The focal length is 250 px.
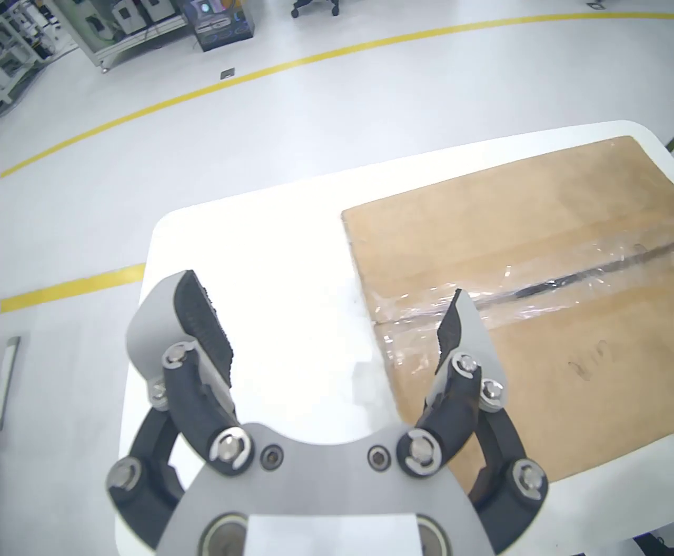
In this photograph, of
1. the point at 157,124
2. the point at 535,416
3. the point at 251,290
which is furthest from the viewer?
the point at 157,124

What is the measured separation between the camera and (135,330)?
87mm

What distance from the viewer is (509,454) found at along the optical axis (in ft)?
0.235

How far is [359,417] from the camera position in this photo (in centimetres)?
31.9

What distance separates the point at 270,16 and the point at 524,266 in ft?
10.430

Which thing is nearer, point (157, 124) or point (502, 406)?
point (502, 406)

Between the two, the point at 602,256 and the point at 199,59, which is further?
the point at 199,59

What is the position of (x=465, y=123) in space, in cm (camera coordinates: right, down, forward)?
(73.0, -82.9, 128.5)

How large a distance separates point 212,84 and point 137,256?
144.9 cm

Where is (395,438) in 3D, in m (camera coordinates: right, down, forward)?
(0.018, 0.041, 0.064)

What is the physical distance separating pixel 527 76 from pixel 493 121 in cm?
49.9

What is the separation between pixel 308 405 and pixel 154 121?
2292mm

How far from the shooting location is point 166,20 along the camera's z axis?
2.082m

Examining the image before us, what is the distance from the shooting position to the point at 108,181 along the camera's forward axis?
5.132 feet

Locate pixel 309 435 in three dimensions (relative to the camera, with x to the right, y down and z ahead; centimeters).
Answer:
(-2.3, 20.0, 32.1)

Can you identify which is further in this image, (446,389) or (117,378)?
(117,378)

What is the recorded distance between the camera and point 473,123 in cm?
127.6

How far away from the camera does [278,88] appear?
5.412 feet

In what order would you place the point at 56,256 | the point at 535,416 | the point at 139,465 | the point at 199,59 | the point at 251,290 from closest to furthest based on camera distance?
the point at 139,465 → the point at 535,416 → the point at 251,290 → the point at 56,256 → the point at 199,59

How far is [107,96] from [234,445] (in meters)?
3.250

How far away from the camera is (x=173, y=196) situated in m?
1.407

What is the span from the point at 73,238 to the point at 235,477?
2043 millimetres

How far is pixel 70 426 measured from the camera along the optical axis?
38.71 inches
